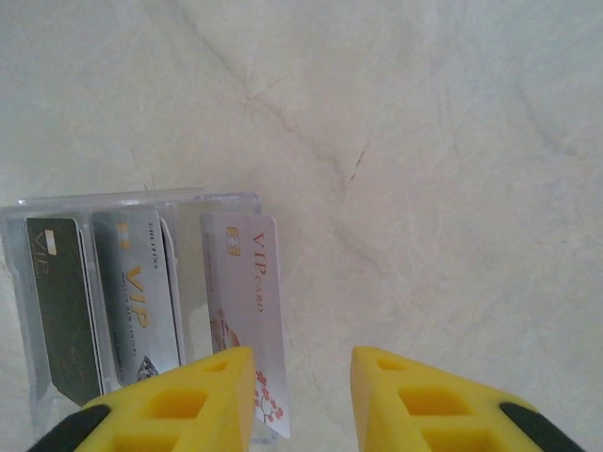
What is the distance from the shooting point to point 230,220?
0.497 feet

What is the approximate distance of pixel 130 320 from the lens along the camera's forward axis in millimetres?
162

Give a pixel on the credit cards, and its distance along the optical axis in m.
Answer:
[137, 293], 0.154 m

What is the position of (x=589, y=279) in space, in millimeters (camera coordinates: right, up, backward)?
(189, -34, -237)

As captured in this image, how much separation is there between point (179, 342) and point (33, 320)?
0.330ft

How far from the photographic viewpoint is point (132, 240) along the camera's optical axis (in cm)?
15.0

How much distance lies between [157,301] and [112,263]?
0.112 feet

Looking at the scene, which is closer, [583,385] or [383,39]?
[383,39]

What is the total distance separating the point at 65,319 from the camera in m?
0.163

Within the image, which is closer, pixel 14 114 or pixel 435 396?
pixel 435 396

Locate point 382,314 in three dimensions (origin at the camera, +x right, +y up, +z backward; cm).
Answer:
(5.0, -5.2, -21.9)

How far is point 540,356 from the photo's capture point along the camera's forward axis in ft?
0.785

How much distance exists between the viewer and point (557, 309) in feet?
0.776

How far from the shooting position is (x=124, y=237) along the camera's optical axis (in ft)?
0.500

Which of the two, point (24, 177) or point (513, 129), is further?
point (513, 129)

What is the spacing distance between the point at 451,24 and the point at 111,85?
184mm

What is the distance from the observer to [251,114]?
0.194 meters

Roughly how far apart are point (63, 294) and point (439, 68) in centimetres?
22.1
